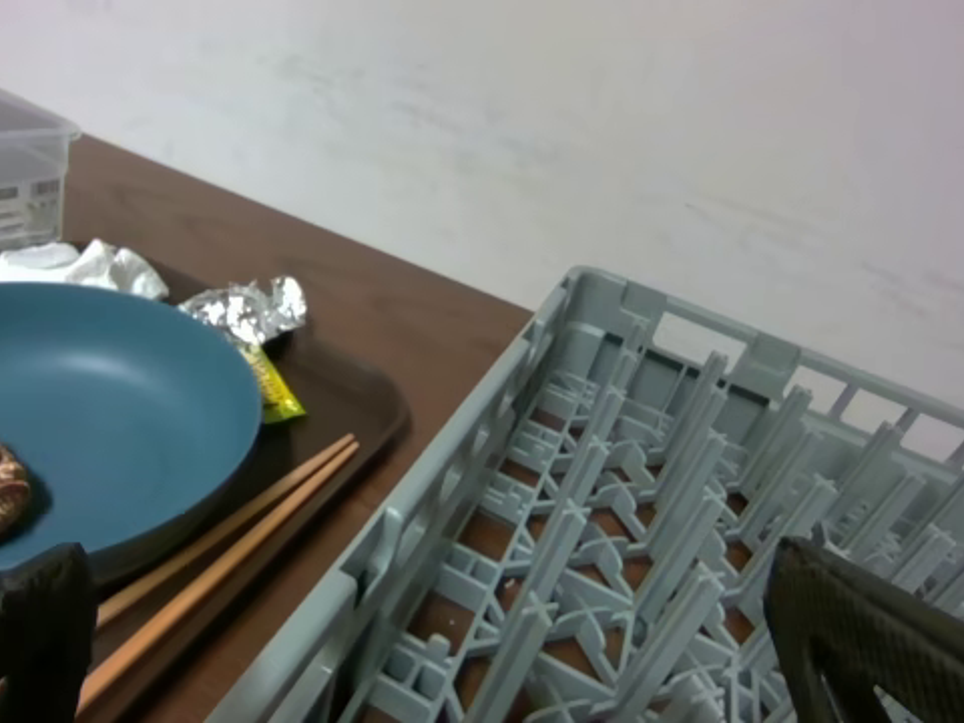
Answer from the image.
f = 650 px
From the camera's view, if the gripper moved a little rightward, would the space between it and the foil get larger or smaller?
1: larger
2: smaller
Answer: 1
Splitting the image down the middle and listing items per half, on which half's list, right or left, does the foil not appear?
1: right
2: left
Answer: 1
